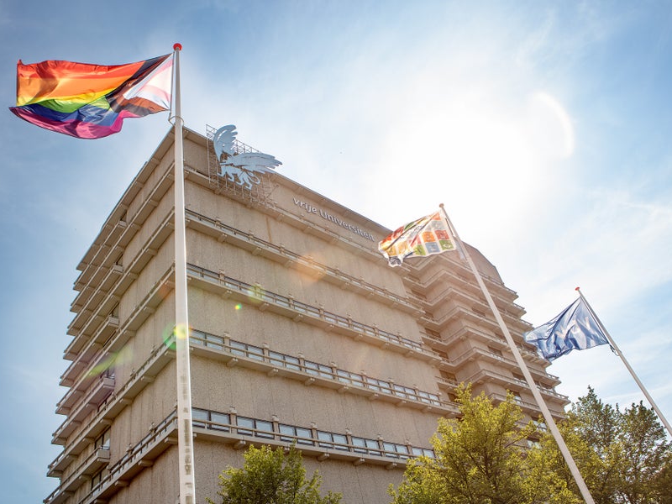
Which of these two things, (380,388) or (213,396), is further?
(380,388)

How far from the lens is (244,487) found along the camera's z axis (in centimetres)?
2195

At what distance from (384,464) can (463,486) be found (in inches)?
491

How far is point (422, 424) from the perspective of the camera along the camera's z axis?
4265 centimetres

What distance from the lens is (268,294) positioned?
129 feet

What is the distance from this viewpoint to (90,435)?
127ft

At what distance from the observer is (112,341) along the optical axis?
4085cm

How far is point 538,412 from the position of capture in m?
57.1

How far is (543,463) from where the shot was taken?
27150 mm

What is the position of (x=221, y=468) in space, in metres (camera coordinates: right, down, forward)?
(-5.92, 11.18, 28.03)

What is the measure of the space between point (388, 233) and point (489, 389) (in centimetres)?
1902

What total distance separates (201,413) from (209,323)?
21.1 ft

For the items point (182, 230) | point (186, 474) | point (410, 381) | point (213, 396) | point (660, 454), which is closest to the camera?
point (186, 474)

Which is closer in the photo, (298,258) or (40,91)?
(40,91)

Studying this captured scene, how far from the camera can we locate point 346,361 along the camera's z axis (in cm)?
4087

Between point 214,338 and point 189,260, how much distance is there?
19.8 feet

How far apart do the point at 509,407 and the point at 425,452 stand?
1697cm

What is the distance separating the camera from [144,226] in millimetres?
44579

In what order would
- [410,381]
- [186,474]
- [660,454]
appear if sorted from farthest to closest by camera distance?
[410,381], [660,454], [186,474]

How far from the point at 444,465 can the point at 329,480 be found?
9422 millimetres

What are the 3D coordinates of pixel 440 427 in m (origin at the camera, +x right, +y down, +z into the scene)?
(5.13, 8.59, 26.38)

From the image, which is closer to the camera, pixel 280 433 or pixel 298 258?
pixel 280 433

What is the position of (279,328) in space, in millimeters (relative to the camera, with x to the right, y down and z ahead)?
(-3965, 5390, 37932)
